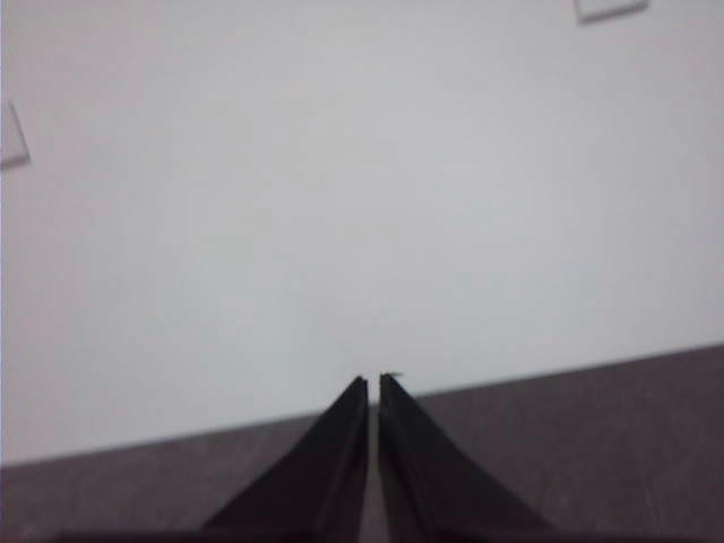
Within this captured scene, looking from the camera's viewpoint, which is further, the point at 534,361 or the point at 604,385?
the point at 534,361

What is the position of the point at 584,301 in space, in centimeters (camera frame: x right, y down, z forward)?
(30.5, 4.5, 73.8)

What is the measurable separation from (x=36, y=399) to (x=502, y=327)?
743 millimetres

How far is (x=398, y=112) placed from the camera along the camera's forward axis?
70.7 centimetres

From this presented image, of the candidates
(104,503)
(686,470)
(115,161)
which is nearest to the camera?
(686,470)

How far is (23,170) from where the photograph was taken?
756 mm

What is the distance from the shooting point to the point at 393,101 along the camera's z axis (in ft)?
2.312

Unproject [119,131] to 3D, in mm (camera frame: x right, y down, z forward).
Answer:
(-361, -198, 736)

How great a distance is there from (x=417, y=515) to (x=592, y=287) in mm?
729

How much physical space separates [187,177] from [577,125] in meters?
0.551

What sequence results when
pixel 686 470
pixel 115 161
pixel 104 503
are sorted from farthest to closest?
pixel 115 161, pixel 104 503, pixel 686 470

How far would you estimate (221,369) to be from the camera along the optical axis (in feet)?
2.601

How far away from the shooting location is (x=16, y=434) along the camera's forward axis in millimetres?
835

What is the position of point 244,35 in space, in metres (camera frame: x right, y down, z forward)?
(-0.173, -0.320, 0.702)

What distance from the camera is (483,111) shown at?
2.297 ft

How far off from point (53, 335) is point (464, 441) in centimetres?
64.2

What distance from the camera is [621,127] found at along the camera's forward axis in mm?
693

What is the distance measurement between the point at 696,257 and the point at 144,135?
0.797 meters

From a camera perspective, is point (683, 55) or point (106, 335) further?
point (106, 335)

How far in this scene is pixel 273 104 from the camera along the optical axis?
0.716 meters

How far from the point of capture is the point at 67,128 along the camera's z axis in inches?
29.18

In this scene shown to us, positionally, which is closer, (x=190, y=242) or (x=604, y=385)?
(x=604, y=385)

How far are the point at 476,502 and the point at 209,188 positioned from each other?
731 millimetres
